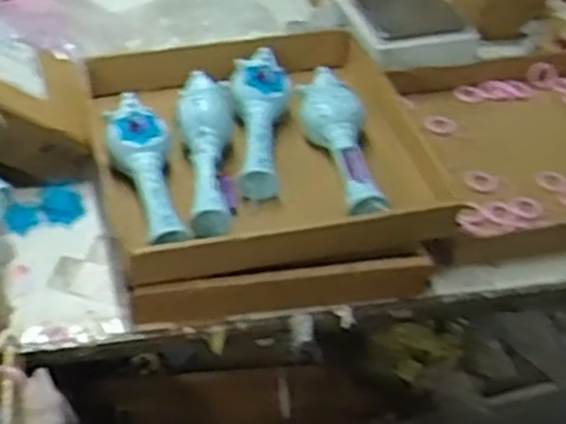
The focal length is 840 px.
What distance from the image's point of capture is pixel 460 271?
104.3 cm

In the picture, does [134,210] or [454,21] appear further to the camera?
[454,21]

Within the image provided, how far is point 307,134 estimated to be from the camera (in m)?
1.10

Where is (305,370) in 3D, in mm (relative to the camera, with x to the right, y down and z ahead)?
(29, 227, 1220)

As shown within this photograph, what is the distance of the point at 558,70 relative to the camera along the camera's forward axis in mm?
1409

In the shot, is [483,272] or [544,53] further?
[544,53]

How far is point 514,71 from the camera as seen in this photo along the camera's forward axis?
4.361 feet

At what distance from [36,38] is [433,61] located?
1.960 feet

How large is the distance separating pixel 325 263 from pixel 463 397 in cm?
56.4

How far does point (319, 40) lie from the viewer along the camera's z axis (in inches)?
48.47

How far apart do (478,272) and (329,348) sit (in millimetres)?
367

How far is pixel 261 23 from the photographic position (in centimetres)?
133.8

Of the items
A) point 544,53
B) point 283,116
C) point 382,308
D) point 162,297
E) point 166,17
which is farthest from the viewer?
point 544,53

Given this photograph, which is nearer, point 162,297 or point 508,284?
point 162,297

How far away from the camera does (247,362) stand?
1.19m

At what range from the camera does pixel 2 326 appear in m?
0.87

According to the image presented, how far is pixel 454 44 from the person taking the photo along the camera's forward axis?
51.35 inches

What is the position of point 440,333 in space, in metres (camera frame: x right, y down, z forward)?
(0.257, 0.203, 1.450)

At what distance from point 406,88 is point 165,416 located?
60.5 cm

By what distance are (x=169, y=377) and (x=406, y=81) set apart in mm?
571

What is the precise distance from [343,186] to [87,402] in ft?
1.52

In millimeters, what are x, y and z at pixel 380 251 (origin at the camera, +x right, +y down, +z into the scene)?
(109, 45, 987)

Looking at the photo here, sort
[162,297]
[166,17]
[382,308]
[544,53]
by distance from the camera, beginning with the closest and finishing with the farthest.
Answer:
1. [162,297]
2. [382,308]
3. [166,17]
4. [544,53]
